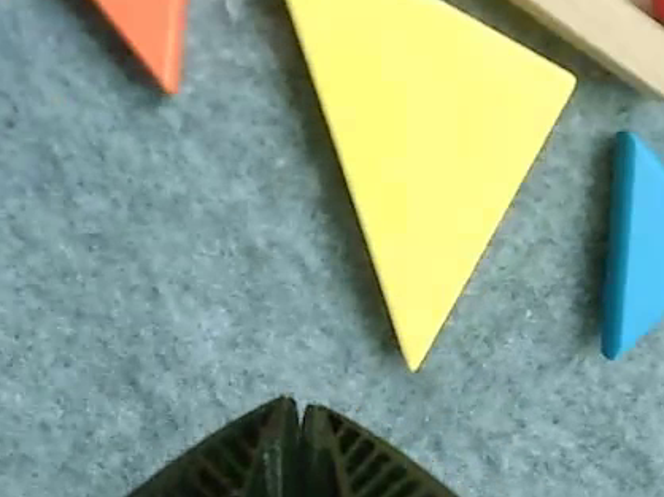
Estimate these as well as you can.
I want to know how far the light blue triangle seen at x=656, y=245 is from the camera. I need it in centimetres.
Close to 14.5 cm.
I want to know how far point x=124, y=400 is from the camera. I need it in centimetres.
Close to 15.9 cm.
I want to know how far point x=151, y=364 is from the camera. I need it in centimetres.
Close to 15.7 cm.
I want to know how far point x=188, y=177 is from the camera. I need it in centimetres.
Close to 14.9 cm.
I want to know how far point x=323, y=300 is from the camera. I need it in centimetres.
Close to 15.5 cm.
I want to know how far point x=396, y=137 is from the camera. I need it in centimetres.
Close to 13.9 cm.
